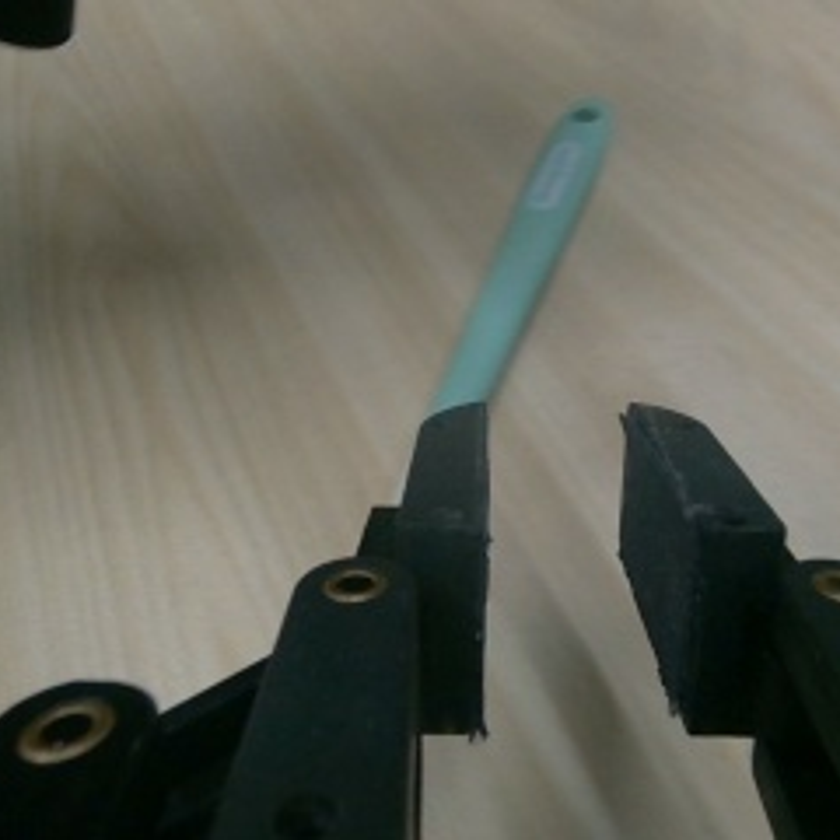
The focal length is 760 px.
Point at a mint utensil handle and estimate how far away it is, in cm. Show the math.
Location: (523, 264)
Edges: (500, 250), (550, 274)
Size in the image = √((550 − 500)² + (274 − 250)²) = 55 px
Physical size ≈ 1.3 cm
Distance from the camera = focal length × physical size ÷ size in the image = 760 × 1.3 ÷ 55 = 18.0 cm
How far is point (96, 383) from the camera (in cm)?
16.7
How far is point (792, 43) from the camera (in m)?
0.209
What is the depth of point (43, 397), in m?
0.166
